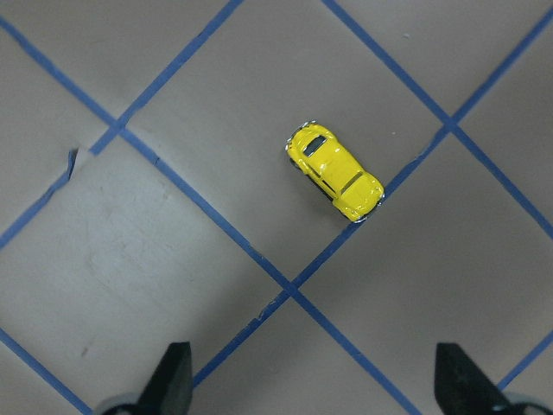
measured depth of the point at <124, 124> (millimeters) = 367
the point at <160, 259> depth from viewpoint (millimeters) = 382
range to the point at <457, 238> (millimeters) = 389
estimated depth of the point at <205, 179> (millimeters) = 375
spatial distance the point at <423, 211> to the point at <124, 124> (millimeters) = 292
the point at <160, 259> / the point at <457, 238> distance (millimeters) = 287
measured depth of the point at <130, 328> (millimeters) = 389
